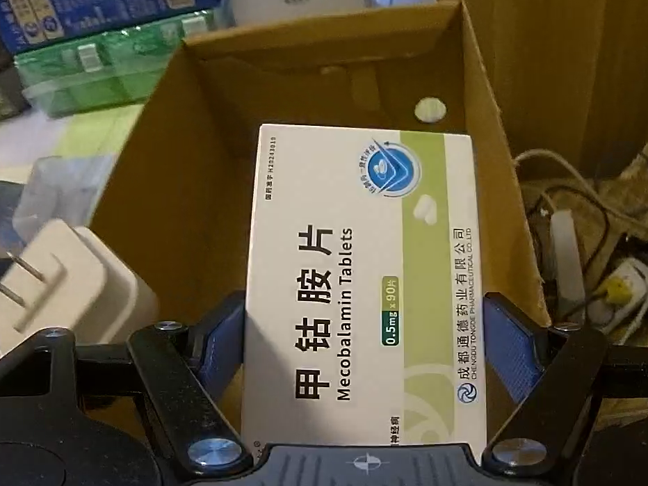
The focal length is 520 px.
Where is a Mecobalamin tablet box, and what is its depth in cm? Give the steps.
Position in the image: (360, 280)
Endpoints: (245, 287), (482, 287)
Span in pixels = 482 − 245 = 237 px
True span ≈ 6.2 cm
Distance = focal length × true span / span in pixels = 520 × 6.2 / 237 = 13.6 cm
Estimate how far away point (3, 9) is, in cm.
43.5
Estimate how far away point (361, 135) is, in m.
0.15
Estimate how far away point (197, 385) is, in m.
0.08
